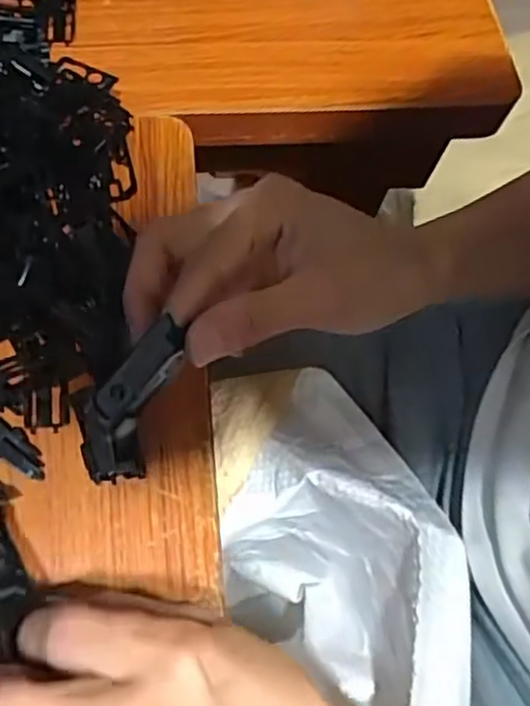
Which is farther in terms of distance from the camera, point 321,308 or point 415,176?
point 415,176

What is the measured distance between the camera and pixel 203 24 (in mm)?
413

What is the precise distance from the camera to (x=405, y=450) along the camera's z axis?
417mm

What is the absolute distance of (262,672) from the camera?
0.23m

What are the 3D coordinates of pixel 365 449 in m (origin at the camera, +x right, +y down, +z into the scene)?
(0.053, 0.050, 0.409)

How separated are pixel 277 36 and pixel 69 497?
11.63 inches

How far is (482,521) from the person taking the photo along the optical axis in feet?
1.23

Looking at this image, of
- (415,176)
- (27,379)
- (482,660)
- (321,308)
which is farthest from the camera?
(415,176)

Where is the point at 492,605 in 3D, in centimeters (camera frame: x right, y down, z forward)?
(10.6, 11.8, 37.4)

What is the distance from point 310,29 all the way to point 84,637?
14.19 inches

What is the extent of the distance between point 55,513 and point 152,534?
0.04 metres

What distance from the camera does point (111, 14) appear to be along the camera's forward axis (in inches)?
16.08

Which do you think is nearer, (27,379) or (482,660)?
(27,379)

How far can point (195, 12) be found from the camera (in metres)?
0.41

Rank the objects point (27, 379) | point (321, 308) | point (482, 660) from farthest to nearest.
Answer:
1. point (482, 660)
2. point (27, 379)
3. point (321, 308)

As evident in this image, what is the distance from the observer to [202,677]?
21.7cm

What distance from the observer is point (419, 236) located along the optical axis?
287 mm

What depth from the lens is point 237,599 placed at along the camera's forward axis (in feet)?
1.71

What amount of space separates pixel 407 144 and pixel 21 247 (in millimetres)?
263

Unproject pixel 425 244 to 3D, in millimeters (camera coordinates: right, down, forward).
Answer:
(62, -45, 288)

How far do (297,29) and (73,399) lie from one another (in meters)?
0.27

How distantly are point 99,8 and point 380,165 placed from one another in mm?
214
